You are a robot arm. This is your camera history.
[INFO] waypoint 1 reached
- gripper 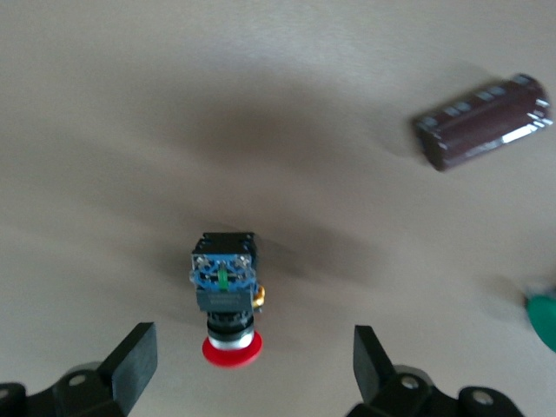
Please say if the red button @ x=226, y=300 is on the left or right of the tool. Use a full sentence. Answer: To center on the red button @ x=226, y=300, the arm must translate left.
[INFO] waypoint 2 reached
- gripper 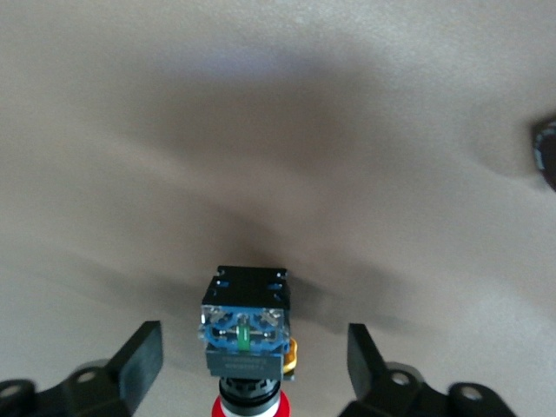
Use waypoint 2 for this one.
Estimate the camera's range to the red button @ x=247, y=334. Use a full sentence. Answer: The distance from the camera to the red button @ x=247, y=334 is 137 mm.
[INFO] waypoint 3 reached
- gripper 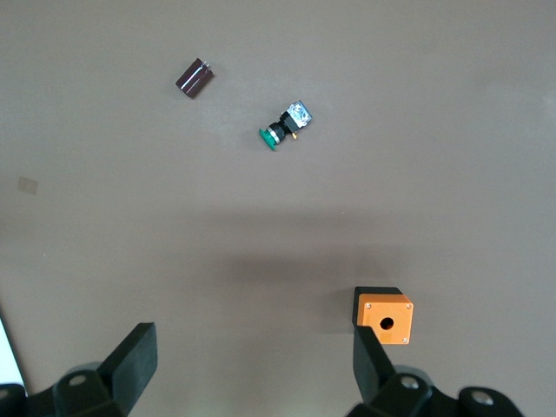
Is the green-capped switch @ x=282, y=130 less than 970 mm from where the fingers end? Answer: Yes
